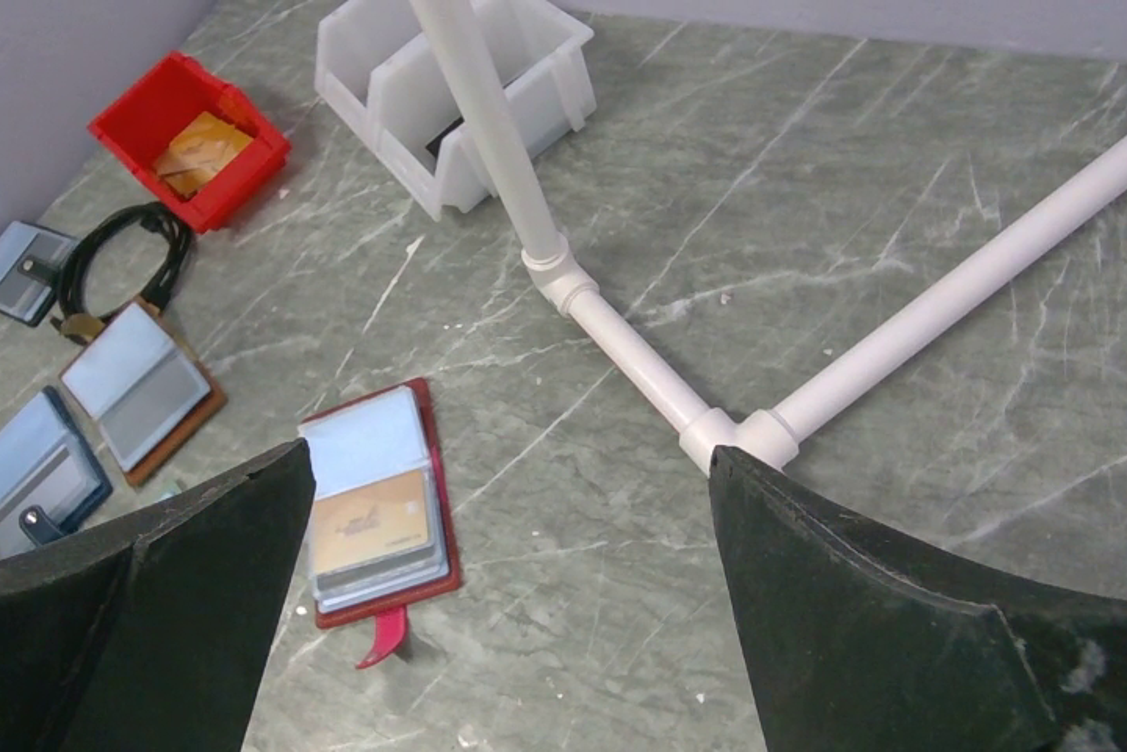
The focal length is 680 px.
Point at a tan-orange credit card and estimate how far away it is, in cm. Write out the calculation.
Position in the image: (371, 520)
Edge pixels: (358, 487), (378, 558)
Apparent size = sqrt((378 - 358)**2 + (558 - 487)**2) = 74 px
Actual size ~ 5.3 cm
Distance = focal length * actual size / apparent size = 680 * 5.3 / 74 = 48.7 cm
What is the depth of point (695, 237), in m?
0.496
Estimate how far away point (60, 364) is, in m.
0.650
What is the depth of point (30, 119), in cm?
75.6
